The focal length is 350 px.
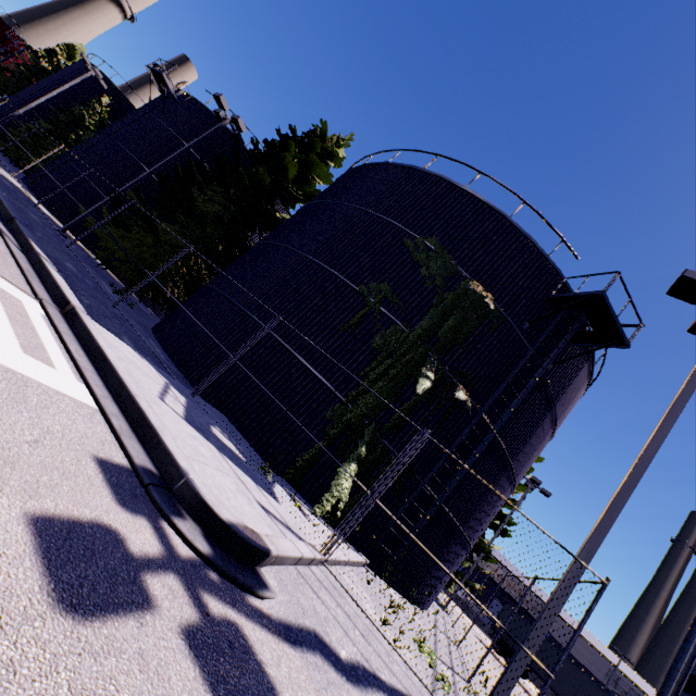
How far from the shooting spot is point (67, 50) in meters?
40.9

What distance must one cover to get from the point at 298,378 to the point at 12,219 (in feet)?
26.6

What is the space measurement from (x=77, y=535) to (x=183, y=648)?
103 cm

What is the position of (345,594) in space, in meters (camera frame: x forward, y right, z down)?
(6.06, -0.05, 4.29)

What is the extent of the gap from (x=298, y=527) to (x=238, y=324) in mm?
7483

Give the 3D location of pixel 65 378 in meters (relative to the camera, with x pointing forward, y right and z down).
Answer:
(4.19, -3.40, 0.37)

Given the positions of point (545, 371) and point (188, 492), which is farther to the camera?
point (545, 371)

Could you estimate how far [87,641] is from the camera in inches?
71.9

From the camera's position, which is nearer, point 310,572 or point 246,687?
point 246,687

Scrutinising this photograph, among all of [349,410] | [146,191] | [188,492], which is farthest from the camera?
[146,191]

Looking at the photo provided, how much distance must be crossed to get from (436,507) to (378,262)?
8338mm

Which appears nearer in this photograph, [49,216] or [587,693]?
[49,216]

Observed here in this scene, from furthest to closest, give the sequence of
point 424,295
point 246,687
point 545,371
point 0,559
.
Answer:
1. point 545,371
2. point 424,295
3. point 246,687
4. point 0,559

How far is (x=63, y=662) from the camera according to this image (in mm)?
1648

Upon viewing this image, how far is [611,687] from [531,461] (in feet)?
175

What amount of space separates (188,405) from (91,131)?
3725 centimetres

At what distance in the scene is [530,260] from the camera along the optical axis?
12.9m

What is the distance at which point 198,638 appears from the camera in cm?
250

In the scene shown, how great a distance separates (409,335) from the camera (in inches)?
449

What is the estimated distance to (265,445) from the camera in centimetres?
1016

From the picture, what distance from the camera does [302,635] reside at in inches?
145

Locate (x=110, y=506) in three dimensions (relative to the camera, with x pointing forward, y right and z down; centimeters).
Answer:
(291, -198, 132)

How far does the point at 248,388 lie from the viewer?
10.8m
